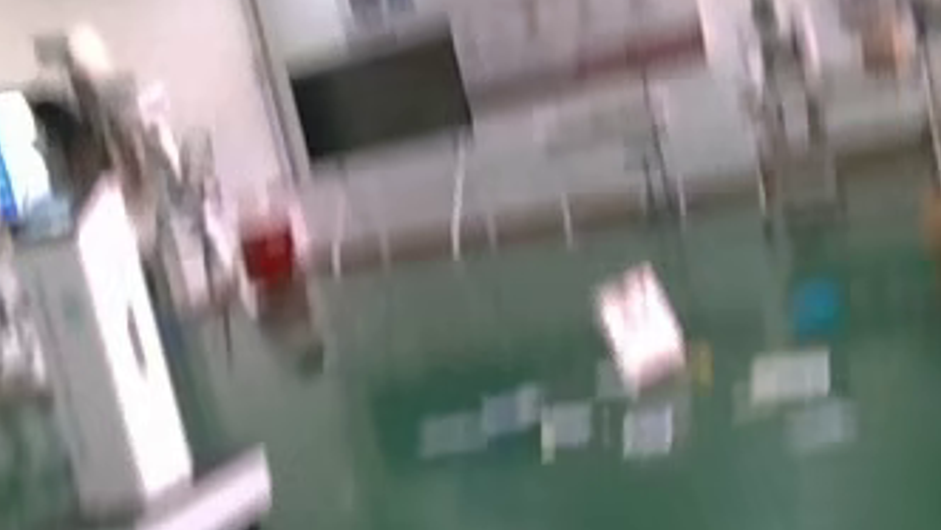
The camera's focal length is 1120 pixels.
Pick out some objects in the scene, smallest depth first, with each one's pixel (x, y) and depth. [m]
- cardboard box: [888, 41]; 6.354 m
- black monitor: [398, 92]; 8.180 m

